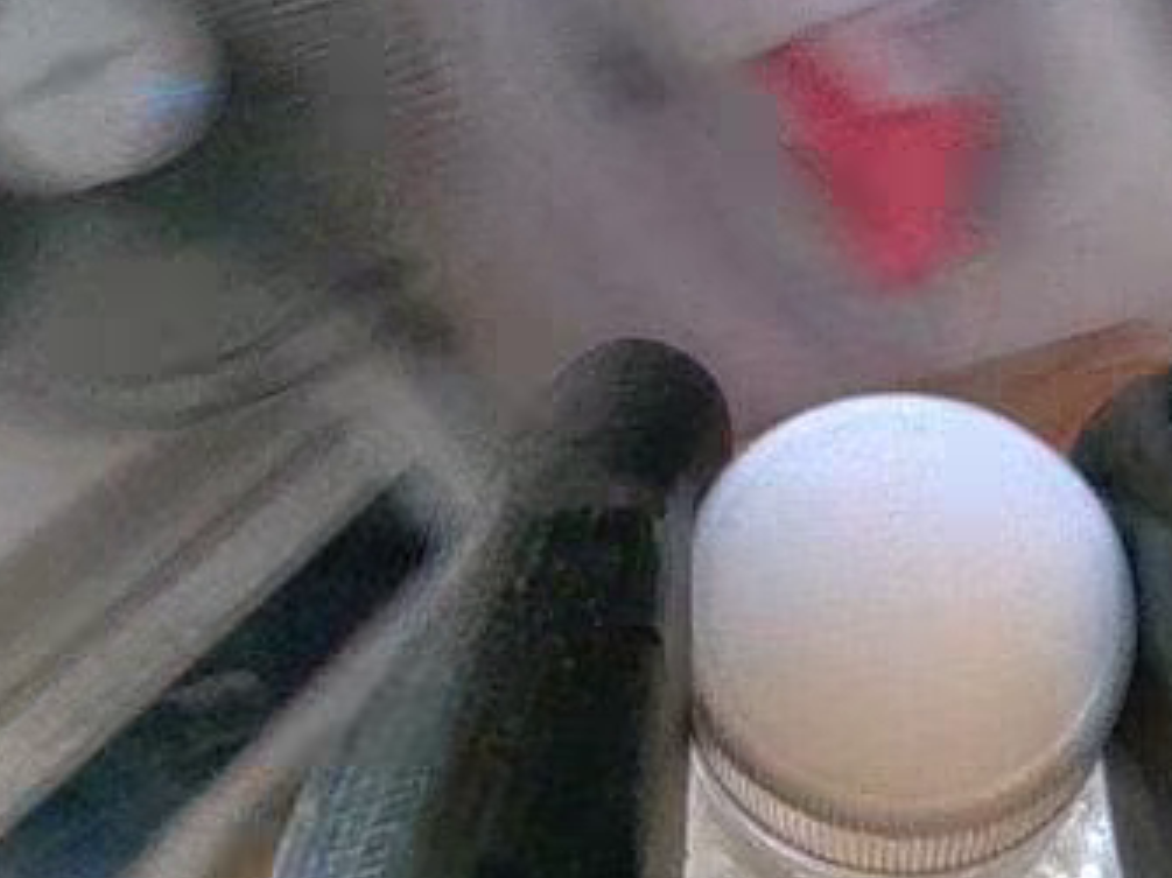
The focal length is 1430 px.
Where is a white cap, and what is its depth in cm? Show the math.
Position in the image: (911, 599)
Edges: (913, 397), (913, 872)
Apparent size = 872 − 397 = 475 px
Physical size ≈ 2.9 cm
Depth = focal length × physical size ÷ apparent size = 1430 × 2.9 ÷ 475 = 8.7 cm
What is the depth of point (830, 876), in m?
0.086
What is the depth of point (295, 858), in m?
0.062
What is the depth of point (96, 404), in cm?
78.8
